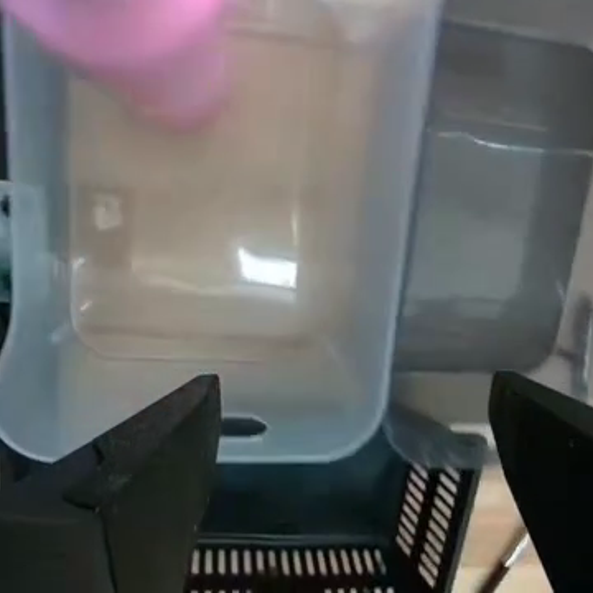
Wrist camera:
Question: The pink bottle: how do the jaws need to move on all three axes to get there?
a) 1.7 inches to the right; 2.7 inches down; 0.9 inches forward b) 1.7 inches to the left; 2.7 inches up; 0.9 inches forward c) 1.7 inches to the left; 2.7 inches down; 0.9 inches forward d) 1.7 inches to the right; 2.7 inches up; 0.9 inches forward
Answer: b

